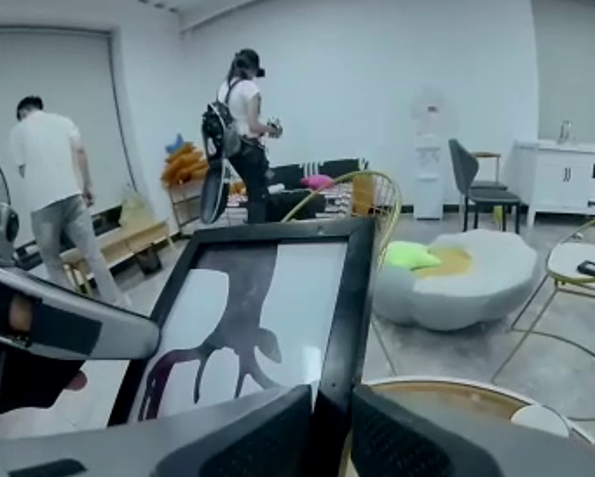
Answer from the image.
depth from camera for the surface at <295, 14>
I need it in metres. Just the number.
2.46

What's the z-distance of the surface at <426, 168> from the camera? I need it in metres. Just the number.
2.31

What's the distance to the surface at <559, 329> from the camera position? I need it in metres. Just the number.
0.80

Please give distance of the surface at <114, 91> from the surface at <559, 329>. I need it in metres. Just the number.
4.13

